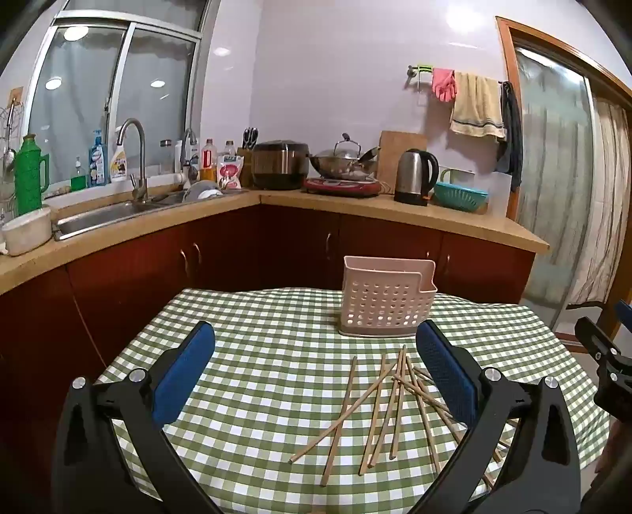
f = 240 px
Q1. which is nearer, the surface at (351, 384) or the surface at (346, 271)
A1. the surface at (351, 384)

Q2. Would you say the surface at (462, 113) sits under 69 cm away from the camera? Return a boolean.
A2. false

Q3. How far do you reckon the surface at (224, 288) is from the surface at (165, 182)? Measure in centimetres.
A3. around 69.7 cm

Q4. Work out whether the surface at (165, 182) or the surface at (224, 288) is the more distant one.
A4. the surface at (165, 182)

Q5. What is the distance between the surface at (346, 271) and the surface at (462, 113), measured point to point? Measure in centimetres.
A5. around 113.0 cm

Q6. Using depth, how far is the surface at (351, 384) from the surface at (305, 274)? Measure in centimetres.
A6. around 68.3 cm

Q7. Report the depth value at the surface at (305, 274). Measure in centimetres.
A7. around 100.8 cm

